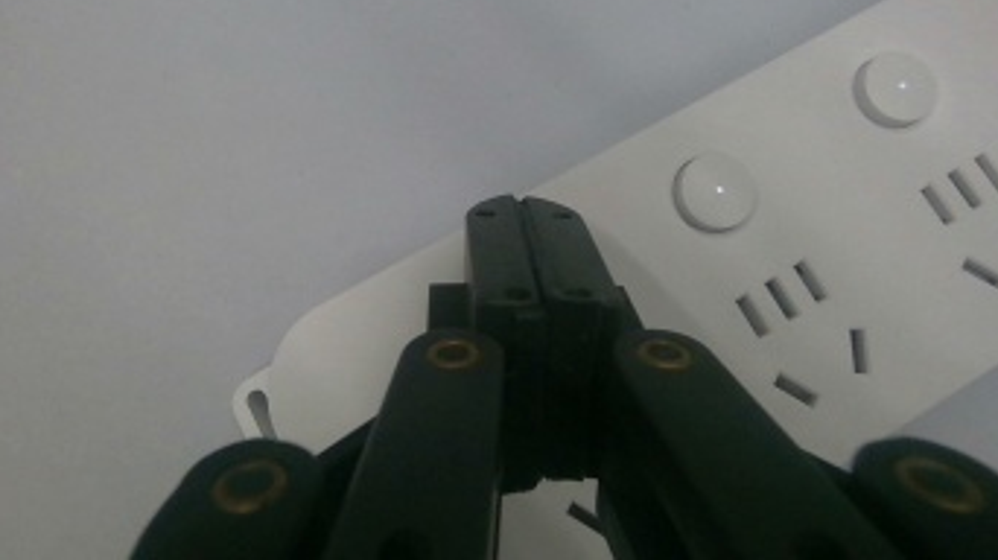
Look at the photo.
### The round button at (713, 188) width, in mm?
14 mm

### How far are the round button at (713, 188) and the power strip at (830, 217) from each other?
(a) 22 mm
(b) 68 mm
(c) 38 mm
a

